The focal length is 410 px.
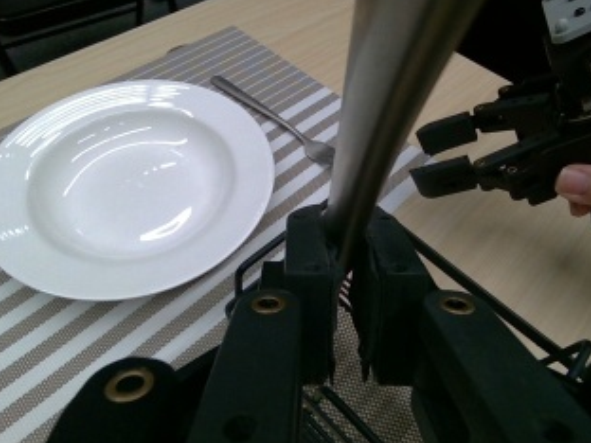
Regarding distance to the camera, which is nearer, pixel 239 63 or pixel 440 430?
pixel 440 430

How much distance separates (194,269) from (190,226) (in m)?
0.058

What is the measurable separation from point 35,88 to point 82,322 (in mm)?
265

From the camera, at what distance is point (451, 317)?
0.068 metres

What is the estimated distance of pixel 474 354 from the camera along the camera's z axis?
6.0 centimetres

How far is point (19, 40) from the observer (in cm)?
112.4

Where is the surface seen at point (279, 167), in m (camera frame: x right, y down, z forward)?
(-0.014, -0.048, 0.365)

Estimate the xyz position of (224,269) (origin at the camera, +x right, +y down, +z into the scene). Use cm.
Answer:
(-5.2, 3.6, 30.5)

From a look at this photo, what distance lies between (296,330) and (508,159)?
22.0 centimetres

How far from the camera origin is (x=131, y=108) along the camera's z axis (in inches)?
14.02

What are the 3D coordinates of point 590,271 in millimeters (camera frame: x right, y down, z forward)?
(236, 40, 321)

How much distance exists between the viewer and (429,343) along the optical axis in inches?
2.75

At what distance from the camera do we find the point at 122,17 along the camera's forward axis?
1.552 meters

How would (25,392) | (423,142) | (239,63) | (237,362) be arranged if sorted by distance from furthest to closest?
(239,63) > (423,142) > (25,392) > (237,362)

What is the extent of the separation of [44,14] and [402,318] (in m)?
1.089

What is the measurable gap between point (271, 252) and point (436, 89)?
0.272m

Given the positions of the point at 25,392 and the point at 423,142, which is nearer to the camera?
the point at 25,392

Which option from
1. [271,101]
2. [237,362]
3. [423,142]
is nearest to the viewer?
[237,362]

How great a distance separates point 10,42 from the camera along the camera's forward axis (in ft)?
3.653

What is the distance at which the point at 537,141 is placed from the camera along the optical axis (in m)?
0.233

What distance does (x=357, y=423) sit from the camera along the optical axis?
249 millimetres

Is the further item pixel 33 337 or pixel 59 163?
pixel 59 163

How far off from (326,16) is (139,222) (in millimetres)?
362
